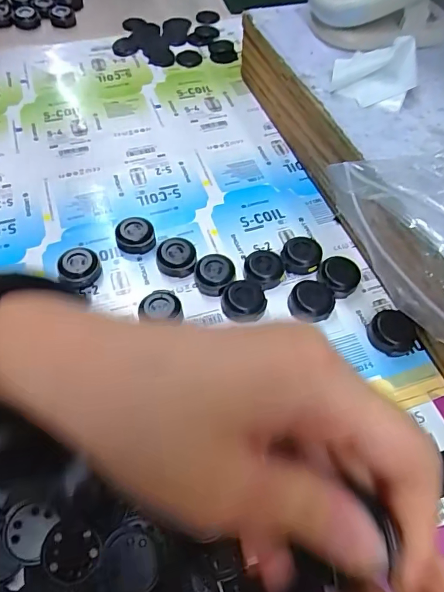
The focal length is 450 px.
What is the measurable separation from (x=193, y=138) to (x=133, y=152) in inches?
2.32

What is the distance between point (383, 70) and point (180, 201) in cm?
19.3

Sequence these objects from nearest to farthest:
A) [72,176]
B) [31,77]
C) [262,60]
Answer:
[72,176], [262,60], [31,77]

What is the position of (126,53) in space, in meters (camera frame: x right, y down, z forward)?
(-0.110, -0.277, 0.511)

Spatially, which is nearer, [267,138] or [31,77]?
[267,138]

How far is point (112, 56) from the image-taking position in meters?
0.509

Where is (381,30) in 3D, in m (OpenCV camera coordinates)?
(0.141, -0.234, 0.393)

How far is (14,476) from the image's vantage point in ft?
0.536

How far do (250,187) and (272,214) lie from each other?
3.7 cm

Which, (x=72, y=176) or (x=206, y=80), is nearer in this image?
(x=72, y=176)

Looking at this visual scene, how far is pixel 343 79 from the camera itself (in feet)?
1.171

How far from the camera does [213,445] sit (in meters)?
0.104

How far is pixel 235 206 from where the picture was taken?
37.5 centimetres

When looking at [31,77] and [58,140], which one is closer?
[58,140]

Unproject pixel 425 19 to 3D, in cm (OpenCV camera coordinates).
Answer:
(18.4, -25.0, 40.5)

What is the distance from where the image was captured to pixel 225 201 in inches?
14.94

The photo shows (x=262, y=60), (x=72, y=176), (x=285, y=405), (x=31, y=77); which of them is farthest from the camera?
(x=31, y=77)

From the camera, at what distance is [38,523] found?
22.7cm

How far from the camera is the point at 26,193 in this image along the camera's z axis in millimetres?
376

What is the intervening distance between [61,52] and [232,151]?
25.5 cm

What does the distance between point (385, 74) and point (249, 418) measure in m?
0.347

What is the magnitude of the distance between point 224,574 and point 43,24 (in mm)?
611

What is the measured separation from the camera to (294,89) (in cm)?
38.0
